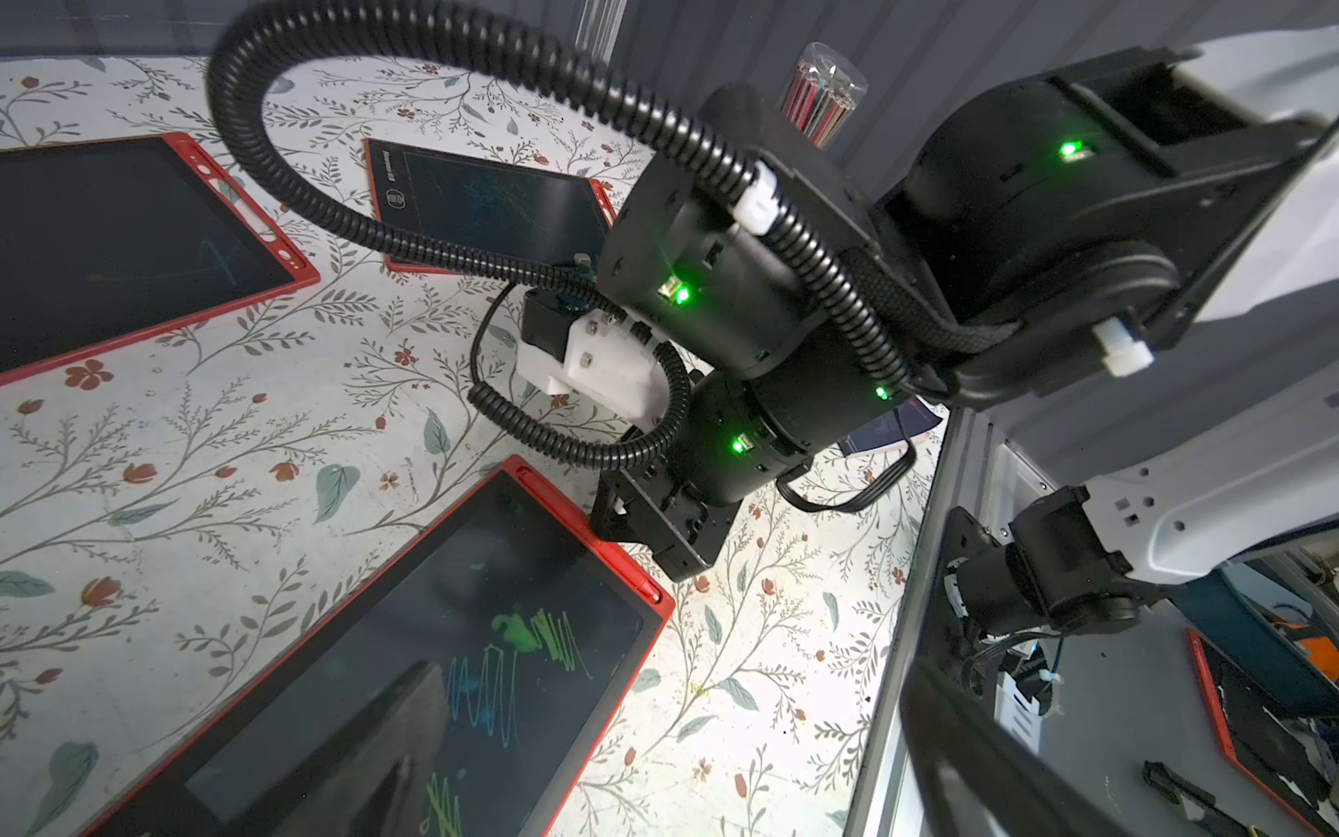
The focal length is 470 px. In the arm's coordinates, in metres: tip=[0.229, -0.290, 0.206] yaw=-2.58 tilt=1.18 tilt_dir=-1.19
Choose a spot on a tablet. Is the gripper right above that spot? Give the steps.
Tablet: at (137, 242)
Where the gripper would land: (513, 760)
Offset right in the image ~ -0.265 m
Offset up in the image ~ 0.228 m
Image right, in the arm's axes = (cos(yaw), sin(yaw)) = (cos(-2.58), sin(-2.58)) = (-0.846, -0.533)
Image up, in the arm's axes = (-sin(yaw), cos(yaw)) = (0.533, -0.846)
Move = offset right * image right + offset up * image up = -0.265 * (-0.846, -0.533) + 0.228 * (0.533, -0.846) = (0.346, -0.052) m
Target = tip + move = (0.229, -0.290) + (0.346, -0.052) = (0.575, -0.342) m
Distance to move = sqrt(0.346**2 + (-0.052)**2) = 0.350 m
Lined up (within 0.02 m)? 0.350 >= 0.02, so no
